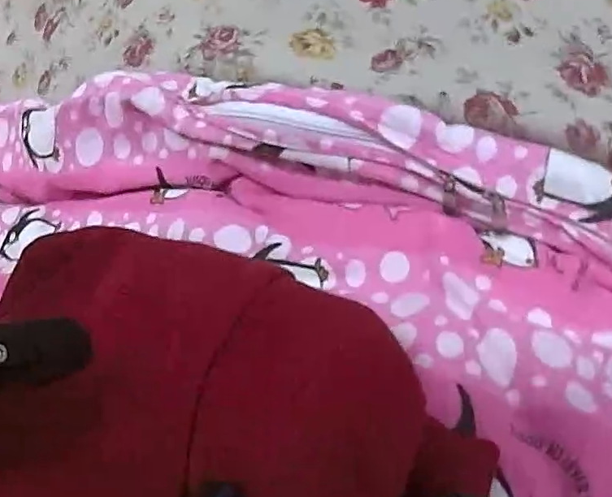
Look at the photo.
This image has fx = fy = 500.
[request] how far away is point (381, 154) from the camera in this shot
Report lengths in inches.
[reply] Maybe 8.9 inches.
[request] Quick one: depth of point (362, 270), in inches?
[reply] About 8.6 inches.
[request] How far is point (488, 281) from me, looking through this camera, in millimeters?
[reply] Looks like 200 millimeters.
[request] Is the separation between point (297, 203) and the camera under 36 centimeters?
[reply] Yes.
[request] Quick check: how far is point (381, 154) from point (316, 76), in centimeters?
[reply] It's about 5.9 centimeters.
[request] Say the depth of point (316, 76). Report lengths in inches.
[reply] The camera is 9.8 inches from point (316, 76).
